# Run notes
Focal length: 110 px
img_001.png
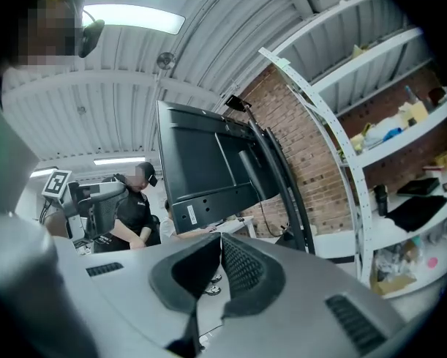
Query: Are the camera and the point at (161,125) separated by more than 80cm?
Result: no
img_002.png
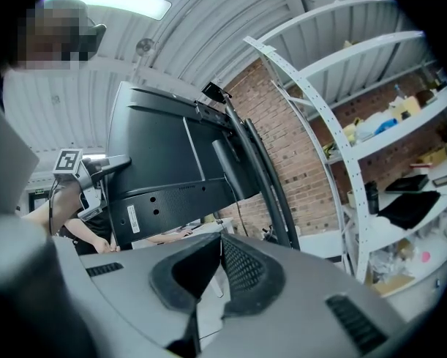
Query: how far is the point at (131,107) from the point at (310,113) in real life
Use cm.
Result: 119.6cm
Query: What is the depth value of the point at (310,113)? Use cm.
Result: 71.5cm
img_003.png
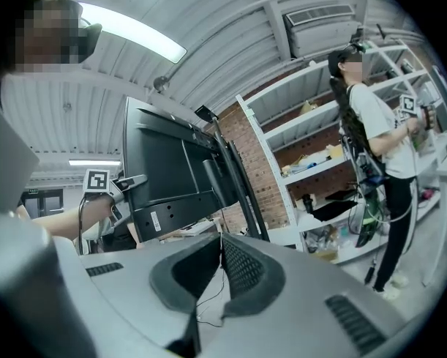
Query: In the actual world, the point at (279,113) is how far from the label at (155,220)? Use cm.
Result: 174.0cm
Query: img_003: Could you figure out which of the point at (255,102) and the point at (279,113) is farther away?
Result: the point at (279,113)
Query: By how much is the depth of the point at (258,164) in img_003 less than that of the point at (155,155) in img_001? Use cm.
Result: 105.9cm
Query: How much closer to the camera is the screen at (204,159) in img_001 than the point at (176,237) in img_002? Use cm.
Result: 57.5cm
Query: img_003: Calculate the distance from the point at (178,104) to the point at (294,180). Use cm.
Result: 212.5cm
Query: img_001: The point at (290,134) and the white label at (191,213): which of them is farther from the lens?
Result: the point at (290,134)
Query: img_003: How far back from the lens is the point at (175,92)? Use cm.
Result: 147.8cm
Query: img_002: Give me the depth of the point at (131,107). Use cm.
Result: 28.4cm
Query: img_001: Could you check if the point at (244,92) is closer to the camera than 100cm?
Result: no
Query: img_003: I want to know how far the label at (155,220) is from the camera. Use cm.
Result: 28.9cm
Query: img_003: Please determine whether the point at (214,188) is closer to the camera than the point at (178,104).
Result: yes
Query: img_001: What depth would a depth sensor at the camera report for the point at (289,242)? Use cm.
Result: 67.9cm
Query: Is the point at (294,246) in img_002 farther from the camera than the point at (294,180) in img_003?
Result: no
